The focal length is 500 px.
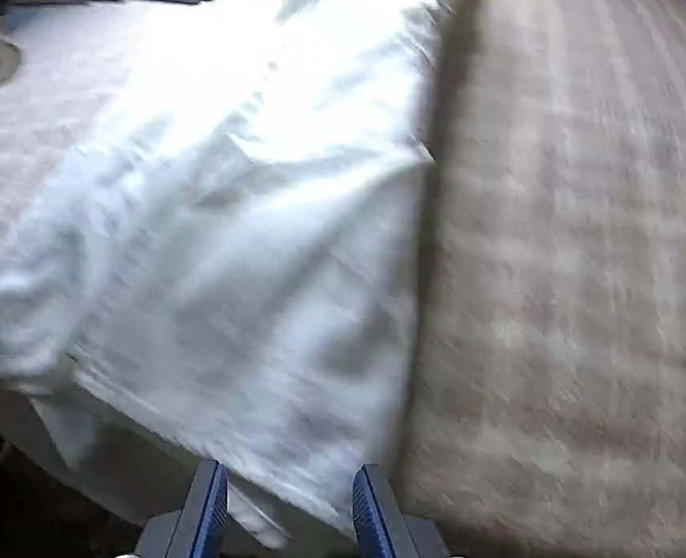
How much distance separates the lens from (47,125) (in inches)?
13.21

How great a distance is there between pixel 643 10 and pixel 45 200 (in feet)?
1.690

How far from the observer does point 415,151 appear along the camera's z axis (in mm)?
211

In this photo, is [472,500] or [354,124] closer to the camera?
[472,500]

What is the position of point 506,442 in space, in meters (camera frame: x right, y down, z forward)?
(0.058, 0.055, 0.163)

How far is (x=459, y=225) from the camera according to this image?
0.222 meters

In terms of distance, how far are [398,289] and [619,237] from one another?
0.115m

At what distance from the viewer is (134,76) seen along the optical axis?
344 millimetres

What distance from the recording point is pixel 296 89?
255 millimetres

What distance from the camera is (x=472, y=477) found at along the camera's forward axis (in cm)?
15.8

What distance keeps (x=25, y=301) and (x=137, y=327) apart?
0.287 ft

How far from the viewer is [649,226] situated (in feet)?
0.691

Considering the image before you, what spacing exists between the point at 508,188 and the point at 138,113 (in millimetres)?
217

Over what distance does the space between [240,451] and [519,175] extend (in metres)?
0.182

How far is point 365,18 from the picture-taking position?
0.902ft

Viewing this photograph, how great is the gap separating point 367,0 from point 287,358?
0.247 metres

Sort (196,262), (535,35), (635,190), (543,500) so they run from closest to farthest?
1. (543,500)
2. (196,262)
3. (635,190)
4. (535,35)

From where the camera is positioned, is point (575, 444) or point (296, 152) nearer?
point (575, 444)

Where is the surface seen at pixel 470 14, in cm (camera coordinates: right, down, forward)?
(10.4, -20.8, 34.8)

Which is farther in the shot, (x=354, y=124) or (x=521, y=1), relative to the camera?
(x=521, y=1)

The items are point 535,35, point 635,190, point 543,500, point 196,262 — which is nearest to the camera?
point 543,500

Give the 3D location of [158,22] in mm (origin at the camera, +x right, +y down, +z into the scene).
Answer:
(-165, -251, 412)

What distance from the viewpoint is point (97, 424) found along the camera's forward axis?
172 mm
